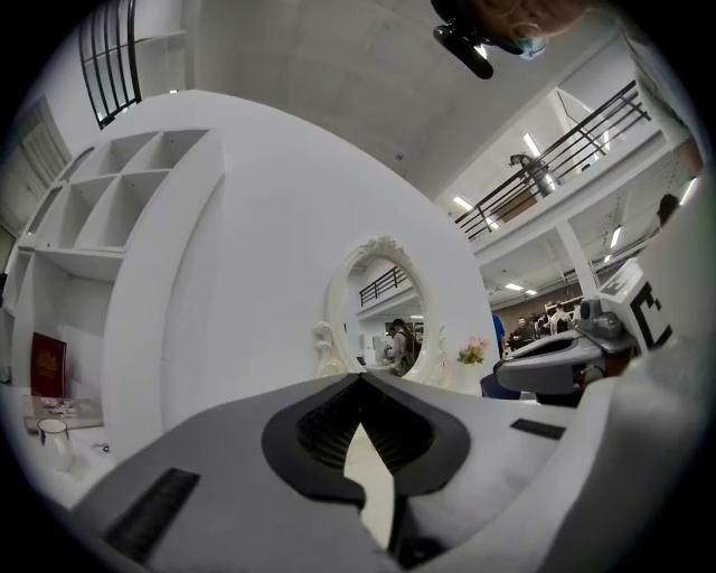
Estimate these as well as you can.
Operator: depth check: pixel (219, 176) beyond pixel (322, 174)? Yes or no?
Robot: No
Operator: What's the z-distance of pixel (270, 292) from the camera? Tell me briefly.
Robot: Approximately 22.6 in.
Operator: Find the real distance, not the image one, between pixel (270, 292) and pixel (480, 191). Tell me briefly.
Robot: About 244.1 in.
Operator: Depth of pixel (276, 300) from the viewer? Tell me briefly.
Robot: Maybe 22.6 in.
